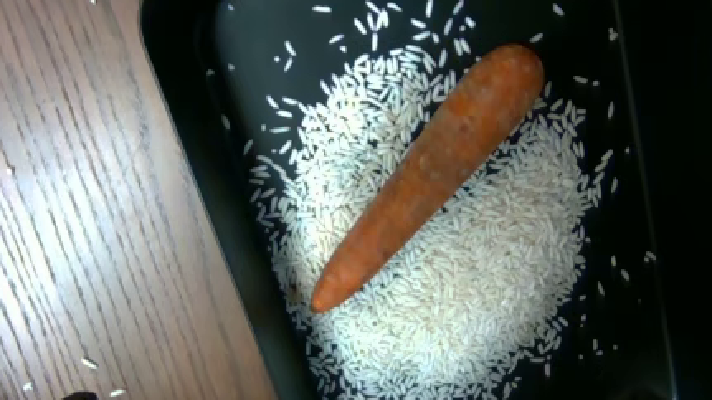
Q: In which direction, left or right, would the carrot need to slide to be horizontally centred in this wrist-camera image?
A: Left
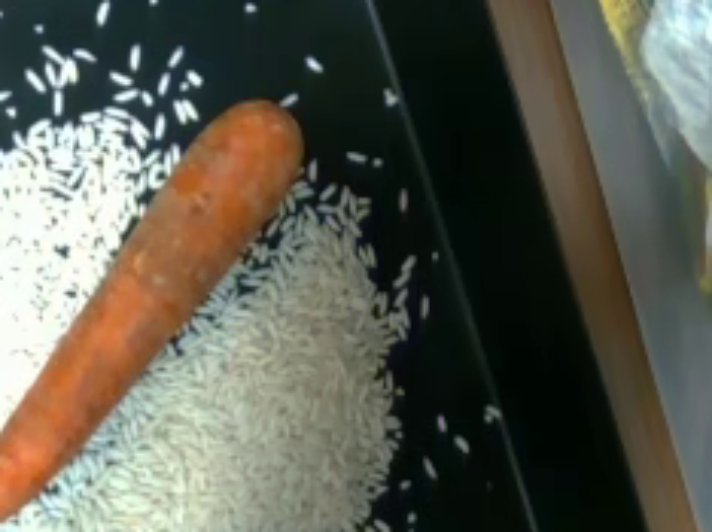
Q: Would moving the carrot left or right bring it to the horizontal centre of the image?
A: Right
